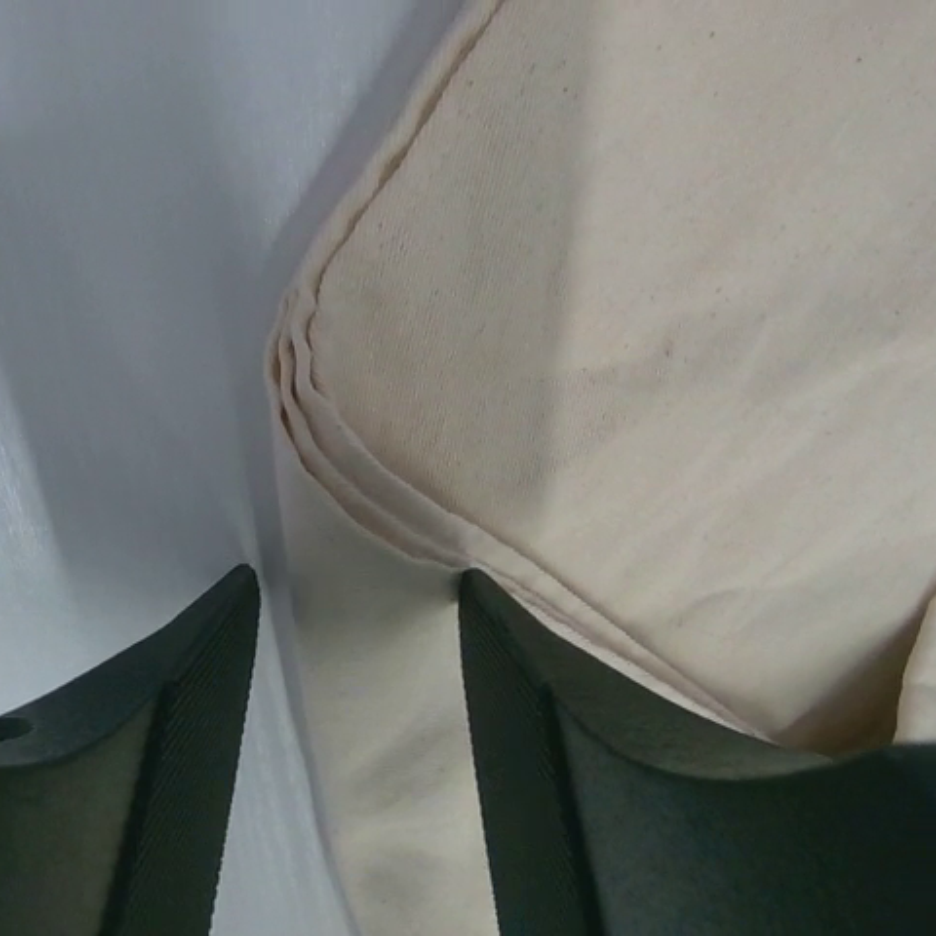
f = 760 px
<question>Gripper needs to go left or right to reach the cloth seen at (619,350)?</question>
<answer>It's right for the cloth seen at (619,350).</answer>
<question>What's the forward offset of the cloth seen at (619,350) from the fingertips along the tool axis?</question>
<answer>1.1in more.</answer>
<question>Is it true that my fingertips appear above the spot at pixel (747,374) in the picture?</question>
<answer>No.</answer>
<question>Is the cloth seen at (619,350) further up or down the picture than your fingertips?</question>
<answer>In the picture, the cloth seen at (619,350) appears further up.</answer>
